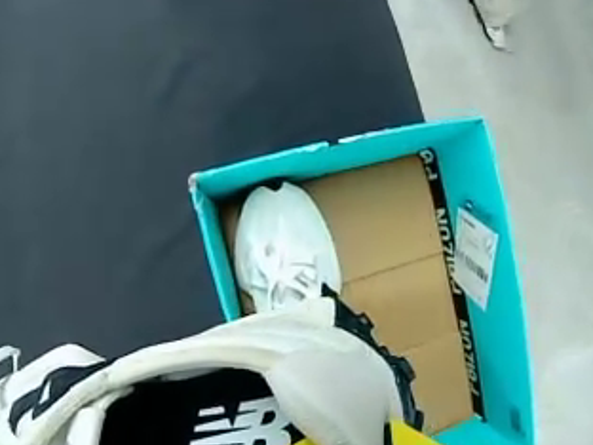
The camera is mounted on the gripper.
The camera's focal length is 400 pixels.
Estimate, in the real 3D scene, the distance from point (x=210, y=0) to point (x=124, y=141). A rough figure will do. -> 22cm.
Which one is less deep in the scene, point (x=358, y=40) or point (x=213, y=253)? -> Point (x=213, y=253).
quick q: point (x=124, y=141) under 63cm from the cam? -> Yes.
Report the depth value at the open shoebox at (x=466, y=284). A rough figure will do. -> 46cm.
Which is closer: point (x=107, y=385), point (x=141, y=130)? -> Point (x=107, y=385).
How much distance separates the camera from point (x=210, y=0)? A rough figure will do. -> 49cm.
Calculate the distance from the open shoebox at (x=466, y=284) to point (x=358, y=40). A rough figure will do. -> 36cm.
